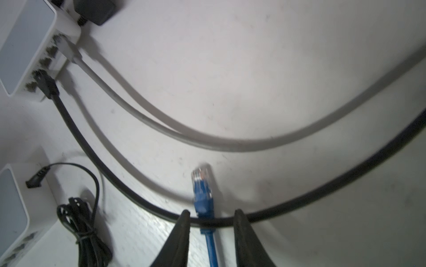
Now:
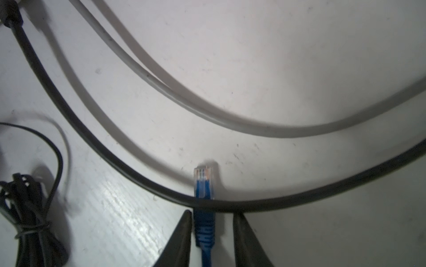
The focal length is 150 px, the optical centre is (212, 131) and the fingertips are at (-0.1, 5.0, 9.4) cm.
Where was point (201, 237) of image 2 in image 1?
[203, 226]
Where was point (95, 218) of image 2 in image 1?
[126, 223]
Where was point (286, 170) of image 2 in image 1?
[268, 161]
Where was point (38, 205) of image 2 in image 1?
[87, 218]
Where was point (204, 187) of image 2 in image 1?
[200, 187]
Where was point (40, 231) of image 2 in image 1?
[90, 236]
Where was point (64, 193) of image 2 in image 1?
[102, 207]
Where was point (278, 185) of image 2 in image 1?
[263, 174]
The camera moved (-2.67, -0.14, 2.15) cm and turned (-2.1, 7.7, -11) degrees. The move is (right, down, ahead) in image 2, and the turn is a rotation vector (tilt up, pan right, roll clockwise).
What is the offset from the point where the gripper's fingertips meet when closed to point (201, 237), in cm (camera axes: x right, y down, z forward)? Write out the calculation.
In image 1: (203, 226)
Lens distortion: small
With the camera's turn undone = (203, 226) rotated by (2.1, -7.7, 11) degrees = (165, 215)
Disparity in x = 165 − 201 = -36 px
Pixels from centre = 165 − 212 = -47 px
Depth = (focal length × move right − pixels from centre × move ahead) ÷ disparity = (150 × (-2.67) − (-47) × 2.15) ÷ (-36) = (-400.5 − (-101.05)) ÷ (-36) = -299.45 ÷ (-36) = 8.3 cm
Right of the camera ≈ -0.6 cm
Down from the camera ≈ 5.5 cm
From the fingertips = (right, down, depth) − fingertips = (-0.6, 5.5, 8.3) − (-0.1, 5.0, 9.4) = (-0.5, 0.5, -1.1) cm
Would the fingertips close on that exact spot? yes
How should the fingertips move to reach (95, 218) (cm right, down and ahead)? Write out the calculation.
In image 1: (126, 223)
Lens distortion: small, but non-square pixels can throw off triangulation
Depth by eye ≈ 10.3 cm
Right of the camera ≈ -8.1 cm
Down from the camera ≈ 5.6 cm
From the fingertips = (right, down, depth) − fingertips = (-8.1, 5.6, 10.3) − (-0.1, 5.0, 9.4) = (-8.0, 0.6, 0.9) cm
Would the fingertips close on that exact spot? no
